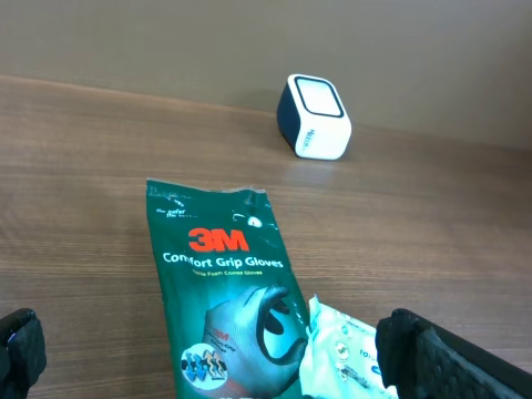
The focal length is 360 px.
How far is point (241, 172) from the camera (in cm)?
47.8
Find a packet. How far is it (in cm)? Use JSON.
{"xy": [233, 300], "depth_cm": 28.6}
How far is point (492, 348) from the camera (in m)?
0.339
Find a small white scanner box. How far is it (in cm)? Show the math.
Pixel: (311, 116)
Endpoints: (277, 116), (347, 116)
Size in the image = 347 - 277 = 70 px
Real size ≈ 10.9 cm
Depth = focal length * real size / size in the image = 360 * 10.9 / 70 = 56.1 cm
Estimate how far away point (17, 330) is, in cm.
8.4
